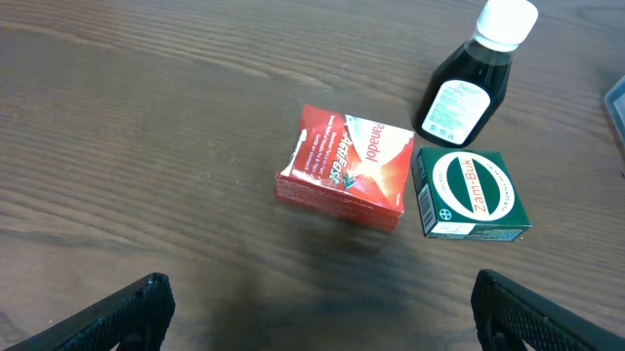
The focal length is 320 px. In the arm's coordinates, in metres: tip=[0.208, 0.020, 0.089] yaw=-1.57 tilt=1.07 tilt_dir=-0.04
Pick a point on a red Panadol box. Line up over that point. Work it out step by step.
Red Panadol box: at (344, 175)
Where the gripper would land: (296, 339)
Error right in the image ~ 0.025 m
Error up in the image ~ 0.092 m
Image right, in the arm's axes = (cos(yaw), sin(yaw)) = (cos(-1.57), sin(-1.57)) = (0.001, -1.000)
Image up, in the arm's axes = (-sin(yaw), cos(yaw)) = (1.000, 0.001)
Move = error right * image right + error up * image up = 0.025 * (0.001, -1.000) + 0.092 * (1.000, 0.001) = (0.092, -0.025) m
New position = tip + move = (0.208, 0.020) + (0.092, -0.025) = (0.300, -0.005) m
Length of the move = sqrt(0.092**2 + (-0.025)**2) = 0.095 m
Lined up before the move (within 0.02 m)? 0.095 >= 0.02, so no
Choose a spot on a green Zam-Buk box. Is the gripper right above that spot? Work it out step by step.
Green Zam-Buk box: at (470, 201)
Where the gripper would land: (296, 339)
Error right in the image ~ 0.111 m
Error up in the image ~ 0.081 m
Image right, in the arm's axes = (cos(yaw), sin(yaw)) = (cos(-1.57), sin(-1.57)) = (0.001, -1.000)
Image up, in the arm's axes = (-sin(yaw), cos(yaw)) = (1.000, 0.001)
Move = error right * image right + error up * image up = 0.111 * (0.001, -1.000) + 0.081 * (1.000, 0.001) = (0.081, -0.111) m
New position = tip + move = (0.208, 0.020) + (0.081, -0.111) = (0.289, -0.091) m
Length of the move = sqrt(0.081**2 + (-0.111)**2) = 0.137 m
Lined up (within 0.02 m)? 0.137 >= 0.02, so no
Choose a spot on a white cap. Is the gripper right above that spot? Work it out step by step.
White cap: at (509, 16)
Where the gripper would land: (296, 339)
Error right in the image ~ 0.114 m
Error up in the image ~ 0.158 m
Image right, in the arm's axes = (cos(yaw), sin(yaw)) = (cos(-1.57), sin(-1.57)) = (0.001, -1.000)
Image up, in the arm's axes = (-sin(yaw), cos(yaw)) = (1.000, 0.001)
Move = error right * image right + error up * image up = 0.114 * (0.001, -1.000) + 0.158 * (1.000, 0.001) = (0.158, -0.114) m
New position = tip + move = (0.208, 0.020) + (0.158, -0.114) = (0.366, -0.094) m
Length of the move = sqrt(0.158**2 + (-0.114)**2) = 0.195 m
Lined up (within 0.02 m)? 0.195 >= 0.02, so no
